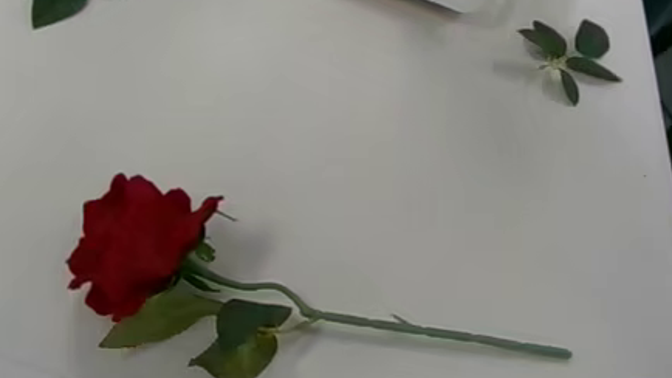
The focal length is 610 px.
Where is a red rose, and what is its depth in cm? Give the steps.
Location: (132, 243)
Edges: (97, 312), (159, 189)
Apparent size = sqrt((159 - 97)^2 + (312 - 189)^2) = 138 px
Real size: about 7.9 cm
Depth = focal length * real size / apparent size = 610 * 7.9 / 138 = 34.9 cm
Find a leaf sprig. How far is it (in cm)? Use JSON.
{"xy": [592, 44], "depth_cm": 65.1}
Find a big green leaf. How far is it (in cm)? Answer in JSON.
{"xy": [174, 312], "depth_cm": 34.4}
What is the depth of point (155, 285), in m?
0.344
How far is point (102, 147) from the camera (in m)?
0.462
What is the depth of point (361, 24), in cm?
62.8
